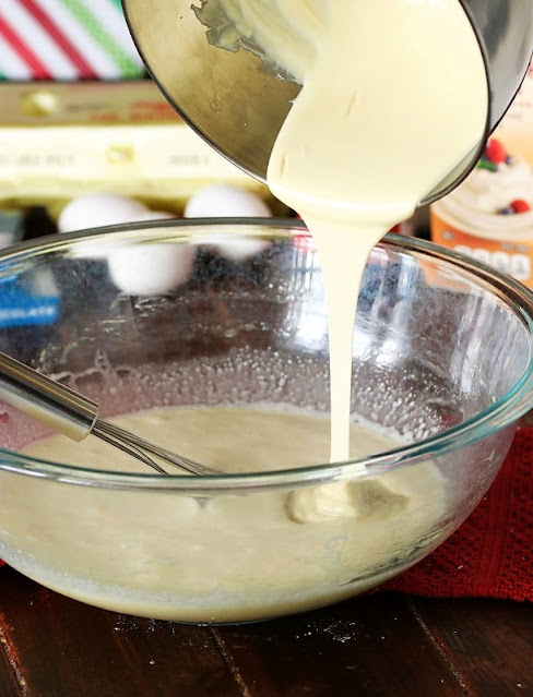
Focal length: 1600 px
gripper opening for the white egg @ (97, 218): 3.9 centimeters
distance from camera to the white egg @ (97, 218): 93.2 centimeters
